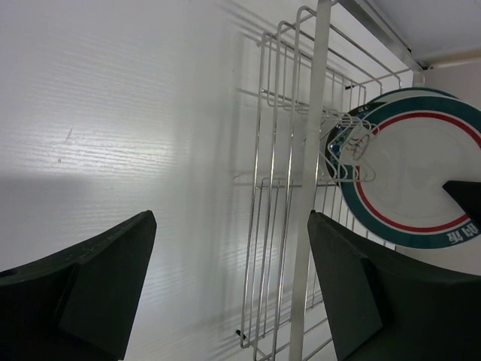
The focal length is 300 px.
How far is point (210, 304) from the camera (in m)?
0.332
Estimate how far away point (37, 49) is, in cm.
19.7
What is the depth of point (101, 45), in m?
0.225
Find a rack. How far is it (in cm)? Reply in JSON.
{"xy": [311, 82], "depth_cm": 26.1}
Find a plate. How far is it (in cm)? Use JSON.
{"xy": [425, 147], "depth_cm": 39.6}
